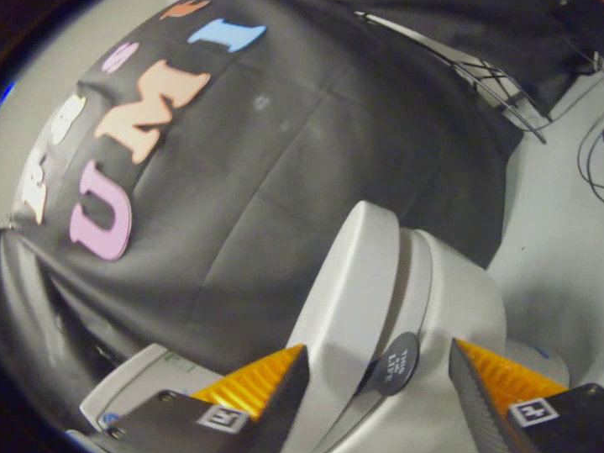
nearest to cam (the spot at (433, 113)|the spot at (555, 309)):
The spot at (555, 309).
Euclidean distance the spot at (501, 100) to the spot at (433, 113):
36.0 cm.
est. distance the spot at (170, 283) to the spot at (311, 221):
45.6 cm.
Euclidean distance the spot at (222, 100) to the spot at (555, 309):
104.7 cm.
